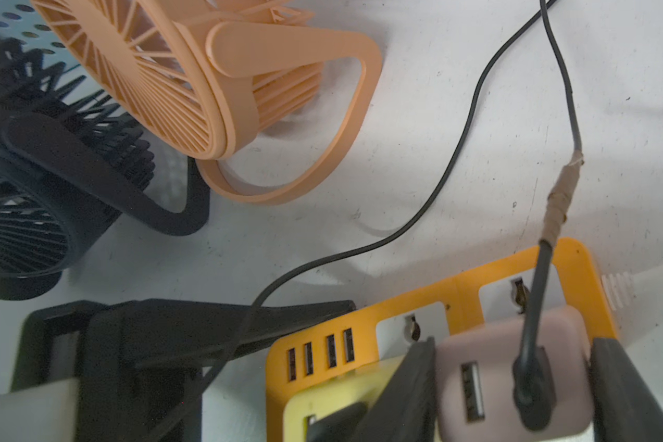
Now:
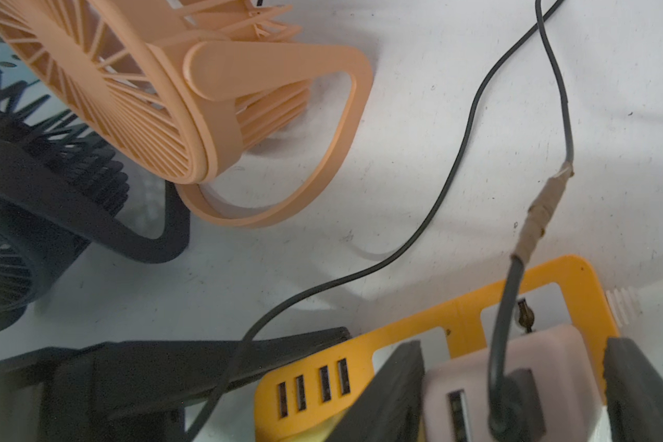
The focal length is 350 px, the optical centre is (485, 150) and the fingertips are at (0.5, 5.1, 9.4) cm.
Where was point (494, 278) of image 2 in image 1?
[494, 257]
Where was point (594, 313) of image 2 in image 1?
[588, 296]
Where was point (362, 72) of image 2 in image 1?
[372, 58]
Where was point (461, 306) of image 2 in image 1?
[461, 283]
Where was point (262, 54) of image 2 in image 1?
[278, 35]
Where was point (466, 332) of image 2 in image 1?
[465, 308]
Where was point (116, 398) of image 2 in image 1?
[142, 350]
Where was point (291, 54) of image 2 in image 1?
[305, 36]
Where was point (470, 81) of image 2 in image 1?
[474, 68]
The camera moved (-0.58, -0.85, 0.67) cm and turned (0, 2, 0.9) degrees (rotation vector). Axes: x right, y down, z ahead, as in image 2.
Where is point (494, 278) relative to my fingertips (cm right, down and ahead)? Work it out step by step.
Same point in image 1: (494, 257)
Lens distortion: small
Corrected for the turn = (494, 257) rotated by (0, -2, -0.9) degrees = (483, 257)
Parallax in y = 257 − 278 = -21 px
Pixels from centre = 257 − 150 = 107 px
Depth = (focal length × move down − pixels from centre × move ahead) ÷ parallax = (350 × (-0.85) − 107 × 0.67) ÷ (-21) = (-297.5 − 71.69) ÷ (-21) = -369.19 ÷ (-21) = 17.6 cm
Right of the camera ≈ 0.5 cm
Down from the camera ≈ 6.0 cm
From the fingertips = (right, down, depth) − fingertips = (0.5, 6.0, 17.6) − (0.5, 5.1, 9.4) = (0.0, 0.9, 8.2) cm
Between the fingers? no
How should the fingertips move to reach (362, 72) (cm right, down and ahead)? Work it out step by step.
Same point in image 1: (372, 58)
Lens distortion: small, but non-square pixels can throw off triangulation
Depth ≈ 20.4 cm
Right of the camera ≈ -7.2 cm
Down from the camera ≈ -4.3 cm
From the fingertips = (right, down, depth) − fingertips = (-7.2, -4.3, 20.4) − (0.5, 5.1, 9.4) = (-7.7, -9.4, 11.0) cm
Between the fingers? no
